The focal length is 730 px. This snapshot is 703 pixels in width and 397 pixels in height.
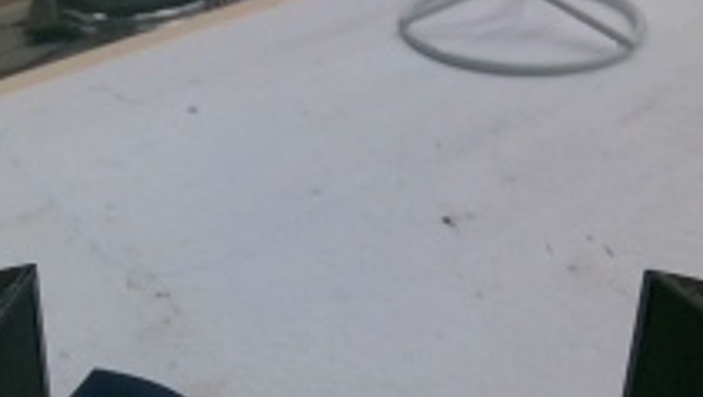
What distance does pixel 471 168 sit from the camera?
32.5cm

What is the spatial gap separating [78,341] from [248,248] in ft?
0.244

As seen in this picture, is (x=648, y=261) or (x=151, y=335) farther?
(x=648, y=261)

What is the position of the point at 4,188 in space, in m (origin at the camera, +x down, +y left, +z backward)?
(-0.005, 0.159, -0.317)

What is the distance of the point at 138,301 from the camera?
25.3 centimetres

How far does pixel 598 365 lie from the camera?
0.230 metres

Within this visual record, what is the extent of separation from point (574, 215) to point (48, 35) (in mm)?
2183

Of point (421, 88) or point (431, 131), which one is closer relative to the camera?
point (431, 131)

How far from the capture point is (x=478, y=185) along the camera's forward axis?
0.313 m

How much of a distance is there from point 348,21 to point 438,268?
244mm

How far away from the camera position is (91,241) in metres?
0.284

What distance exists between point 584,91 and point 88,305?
26.2 cm

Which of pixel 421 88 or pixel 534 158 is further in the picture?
pixel 421 88

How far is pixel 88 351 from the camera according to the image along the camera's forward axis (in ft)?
0.765

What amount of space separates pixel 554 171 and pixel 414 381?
0.446 feet

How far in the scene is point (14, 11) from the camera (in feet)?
7.739

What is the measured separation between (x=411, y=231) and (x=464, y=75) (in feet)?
0.467

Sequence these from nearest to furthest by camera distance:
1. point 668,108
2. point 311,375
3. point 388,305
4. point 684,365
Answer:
point 684,365, point 311,375, point 388,305, point 668,108

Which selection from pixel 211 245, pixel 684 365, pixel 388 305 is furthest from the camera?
pixel 211 245

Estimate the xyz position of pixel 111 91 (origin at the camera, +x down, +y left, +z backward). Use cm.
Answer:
(-5.9, 13.4, -39.6)

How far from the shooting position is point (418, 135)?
0.350 meters

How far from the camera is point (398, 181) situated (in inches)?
12.44

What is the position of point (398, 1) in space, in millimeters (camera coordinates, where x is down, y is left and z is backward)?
(-127, -28, -493)
